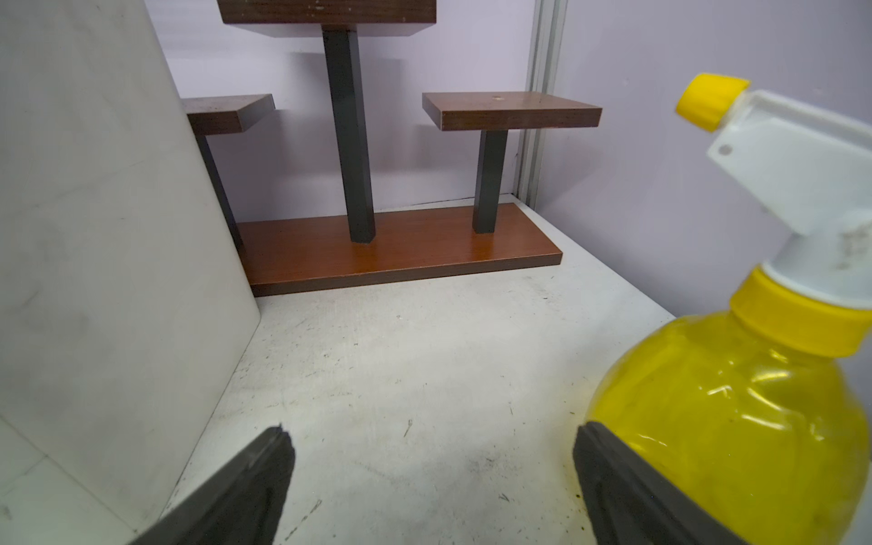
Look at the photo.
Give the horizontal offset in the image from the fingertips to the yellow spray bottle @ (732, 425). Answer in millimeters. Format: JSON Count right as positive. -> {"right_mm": 108}
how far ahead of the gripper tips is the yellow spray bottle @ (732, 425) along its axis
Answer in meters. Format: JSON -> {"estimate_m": 0.012}
